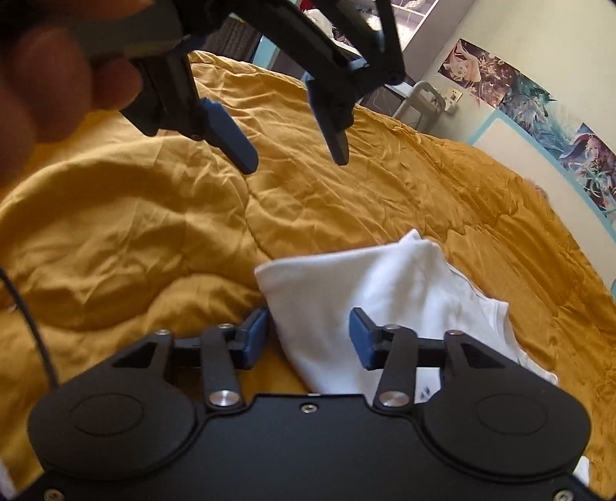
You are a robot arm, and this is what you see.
what is distance of the point at (113,195) to the camera
Round it. 13 centimetres
Check whether the point at (282,317) lies at a greater depth than the point at (479,254). nope
depth of the point at (487,115)
Round it. 110 centimetres
Does the point at (364,123) appear closer to the camera than the point at (393,174) in this picture? nope
Could you tell me how far apart the point at (434,218) and the point at (487,115) really are? Round it. 113 centimetres
